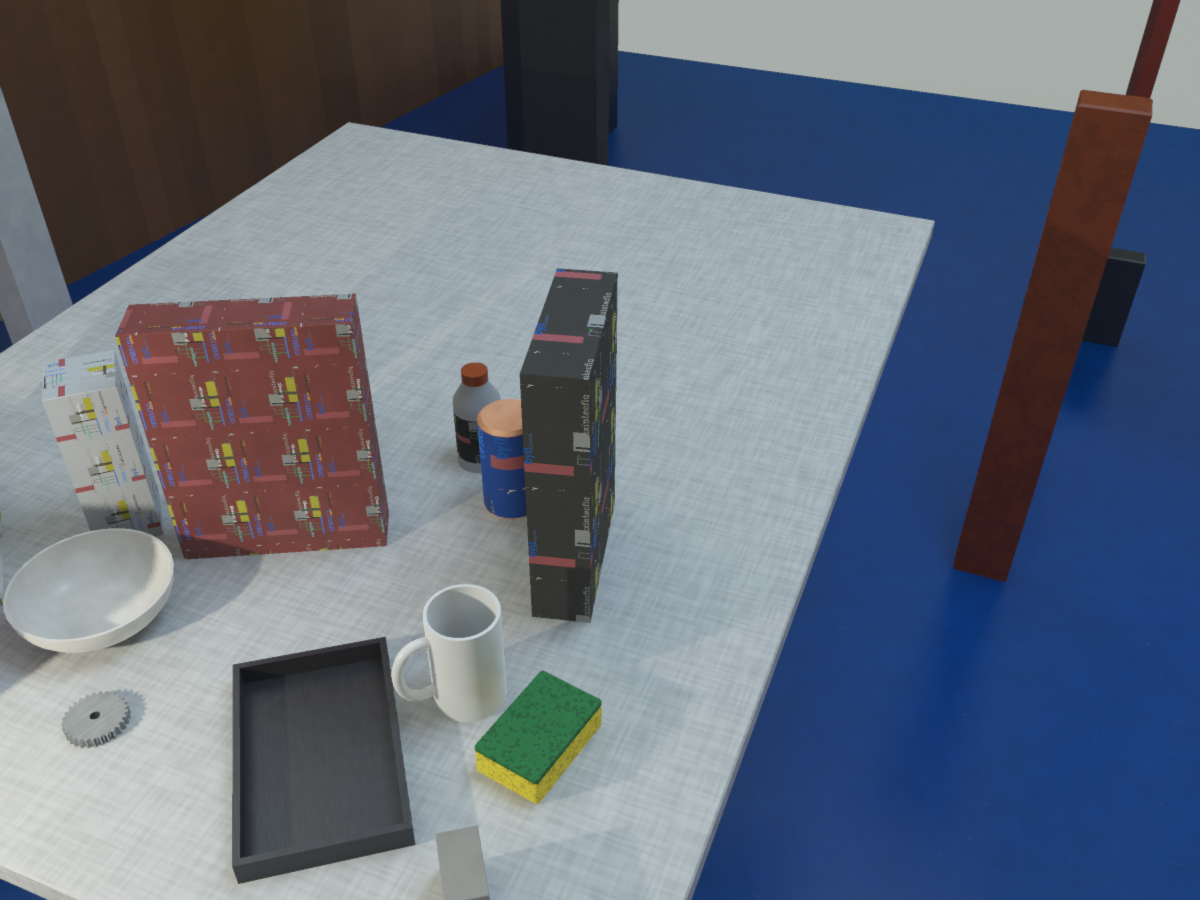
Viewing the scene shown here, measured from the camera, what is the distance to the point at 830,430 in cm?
136.8

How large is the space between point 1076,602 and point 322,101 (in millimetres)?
3205

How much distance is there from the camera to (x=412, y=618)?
44.09 inches

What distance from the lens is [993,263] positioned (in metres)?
3.66

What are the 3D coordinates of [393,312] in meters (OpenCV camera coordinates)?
(-0.292, -0.194, 1.585)

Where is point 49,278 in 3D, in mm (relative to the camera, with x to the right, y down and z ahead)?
(-1419, -442, 2887)

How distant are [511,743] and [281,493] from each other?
373 millimetres

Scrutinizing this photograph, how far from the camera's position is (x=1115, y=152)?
1.89m

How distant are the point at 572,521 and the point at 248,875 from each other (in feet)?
1.31

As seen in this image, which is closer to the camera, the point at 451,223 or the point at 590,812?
the point at 590,812

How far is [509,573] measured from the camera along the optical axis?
117.1cm

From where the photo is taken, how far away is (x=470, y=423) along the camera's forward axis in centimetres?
125.7

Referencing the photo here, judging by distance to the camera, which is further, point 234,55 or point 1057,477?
point 234,55

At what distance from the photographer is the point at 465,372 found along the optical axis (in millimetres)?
1240

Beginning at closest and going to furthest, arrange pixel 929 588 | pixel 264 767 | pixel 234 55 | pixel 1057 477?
1. pixel 264 767
2. pixel 929 588
3. pixel 1057 477
4. pixel 234 55

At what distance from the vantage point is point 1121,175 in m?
1.91

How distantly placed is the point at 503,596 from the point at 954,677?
143.9cm
